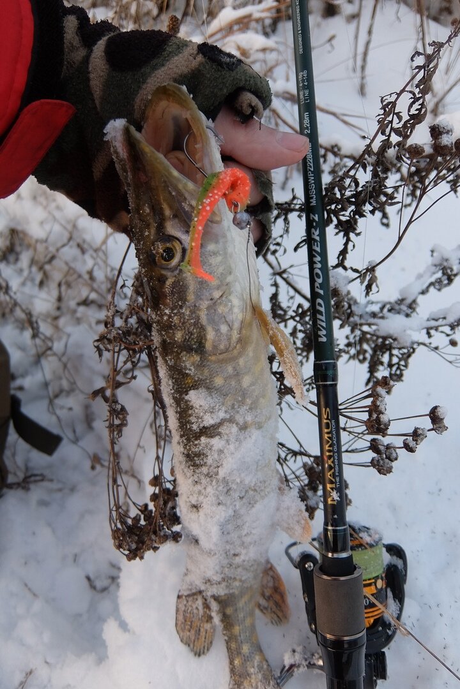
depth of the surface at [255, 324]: 30.9 cm
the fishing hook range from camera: 27.8 cm
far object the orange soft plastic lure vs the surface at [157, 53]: the surface at [157, 53]
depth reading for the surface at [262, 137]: 31.3 cm
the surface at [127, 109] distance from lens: 30.8 cm
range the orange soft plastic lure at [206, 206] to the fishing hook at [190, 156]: 4.5 cm
